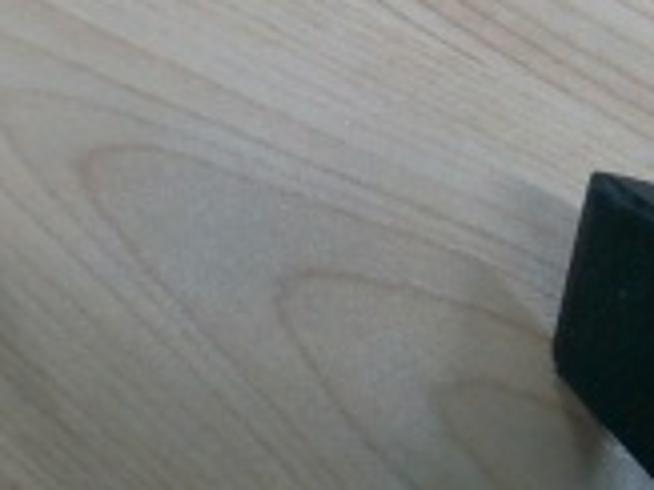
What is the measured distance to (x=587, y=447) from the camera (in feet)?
0.348

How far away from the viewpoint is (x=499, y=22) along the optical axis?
0.130 m

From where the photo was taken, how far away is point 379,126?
0.119m

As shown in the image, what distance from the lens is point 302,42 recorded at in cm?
12.2

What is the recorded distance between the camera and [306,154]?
0.377 ft

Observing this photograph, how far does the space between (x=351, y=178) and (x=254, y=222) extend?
0.046 feet

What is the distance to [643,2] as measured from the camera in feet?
0.445

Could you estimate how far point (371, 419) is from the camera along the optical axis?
0.335ft

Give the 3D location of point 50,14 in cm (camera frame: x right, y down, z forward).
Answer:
(-3.9, -3.3, 11.7)

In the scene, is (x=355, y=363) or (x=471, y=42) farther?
(x=471, y=42)

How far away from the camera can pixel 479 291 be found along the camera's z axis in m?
0.111

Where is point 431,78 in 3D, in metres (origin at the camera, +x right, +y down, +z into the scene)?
(0.014, -0.023, 0.123)

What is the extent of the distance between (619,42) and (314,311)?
0.200ft

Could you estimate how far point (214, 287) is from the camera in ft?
0.344

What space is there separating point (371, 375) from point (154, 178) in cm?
3.5

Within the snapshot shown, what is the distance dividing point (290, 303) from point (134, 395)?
22 mm

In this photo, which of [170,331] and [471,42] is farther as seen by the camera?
[471,42]

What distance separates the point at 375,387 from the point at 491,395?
1.3cm

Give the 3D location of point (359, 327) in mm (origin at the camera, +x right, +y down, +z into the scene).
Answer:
(3, 10, 106)

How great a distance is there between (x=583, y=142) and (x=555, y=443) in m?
0.040

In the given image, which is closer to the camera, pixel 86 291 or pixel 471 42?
pixel 86 291
